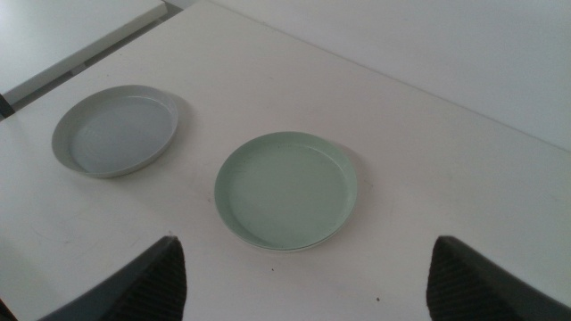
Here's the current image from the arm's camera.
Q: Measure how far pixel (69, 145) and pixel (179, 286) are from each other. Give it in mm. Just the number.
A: 588
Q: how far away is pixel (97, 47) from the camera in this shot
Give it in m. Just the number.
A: 0.797
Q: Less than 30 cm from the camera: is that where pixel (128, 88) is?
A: nope
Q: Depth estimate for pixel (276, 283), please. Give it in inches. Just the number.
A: 18.4
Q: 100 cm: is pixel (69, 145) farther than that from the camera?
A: nope
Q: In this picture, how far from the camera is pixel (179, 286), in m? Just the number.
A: 0.112
